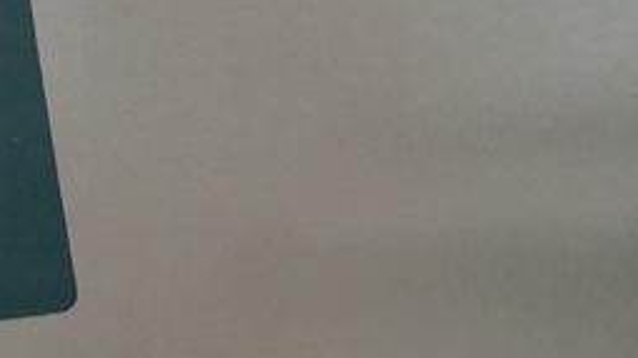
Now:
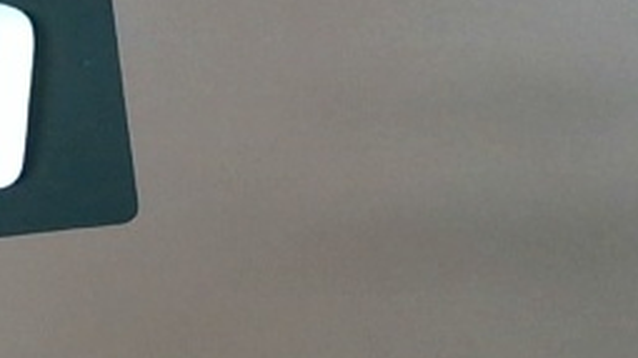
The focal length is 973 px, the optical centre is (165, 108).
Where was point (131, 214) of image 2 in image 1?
[70, 300]
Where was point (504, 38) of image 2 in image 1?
[466, 99]
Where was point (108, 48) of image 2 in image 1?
[39, 123]
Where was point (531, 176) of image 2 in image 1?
[504, 248]
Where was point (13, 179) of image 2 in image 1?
out of view
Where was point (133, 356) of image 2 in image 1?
out of view
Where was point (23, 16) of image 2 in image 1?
out of view
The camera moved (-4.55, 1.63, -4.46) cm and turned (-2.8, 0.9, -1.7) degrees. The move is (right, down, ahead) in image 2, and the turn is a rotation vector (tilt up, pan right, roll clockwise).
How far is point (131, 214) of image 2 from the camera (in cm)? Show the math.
Same point in image 1: (70, 300)
Lens distortion: small
Corrected for the turn = (70, 300) rotated by (2.8, -0.9, 1.7) degrees = (50, 248)
Parallax in x = 50 - 131 = -81 px
Pixels from centre = 50 - 165 = -115 px
Depth = (focal length * move right - pixels from centre * move ahead) / parallax = (973 * (-4.55) - (-115) * (-4.46)) / (-81) = (-4427.15 - 512.9) / (-81) = -4940.05 / (-81) = 61.0 cm
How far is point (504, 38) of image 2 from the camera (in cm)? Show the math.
Same point in image 1: (466, 99)
Lens distortion: small
Corrected for the turn = (466, 99) rotated by (2.8, -0.9, 1.7) degrees = (451, 60)
Parallax in x = 451 - 504 = -53 px
Pixels from centre = 451 - 165 = 286 px
Depth = (focal length * move right - pixels from centre * move ahead) / parallax = (973 * (-4.55) - 286 * (-4.46)) / (-53) = (-4427.15 - (-1275.56)) / (-53) = -3151.59 / (-53) = 59.5 cm
